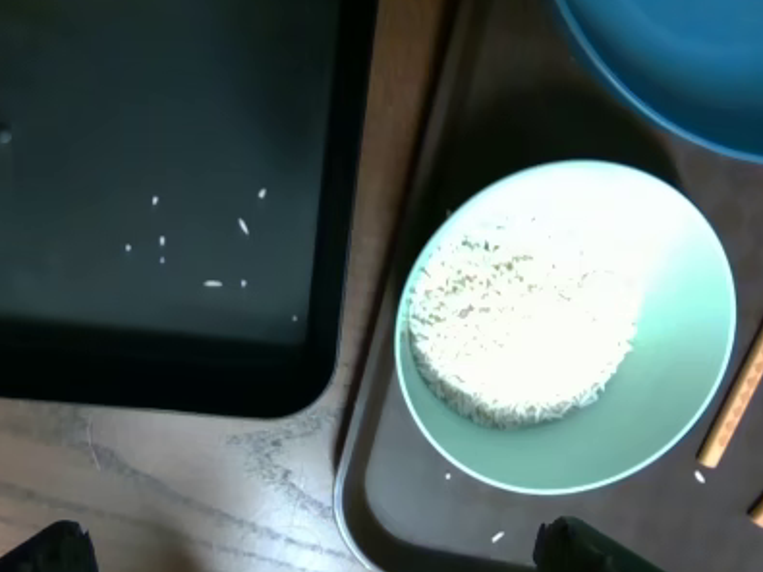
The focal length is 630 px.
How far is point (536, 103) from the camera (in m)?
0.24
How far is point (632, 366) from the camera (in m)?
0.25
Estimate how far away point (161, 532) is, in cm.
28.6
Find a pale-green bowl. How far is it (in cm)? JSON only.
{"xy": [561, 457], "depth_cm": 24.7}
